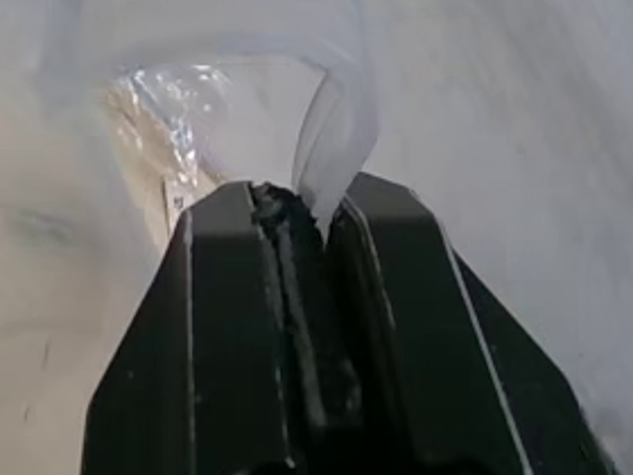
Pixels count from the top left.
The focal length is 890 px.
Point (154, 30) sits 3.0 inches from the camera.
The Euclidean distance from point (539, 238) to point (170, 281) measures 20.8 inches.
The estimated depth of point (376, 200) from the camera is 2.9 inches.
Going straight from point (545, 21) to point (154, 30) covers 19.2 inches.
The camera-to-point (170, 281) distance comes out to 2.7 inches.
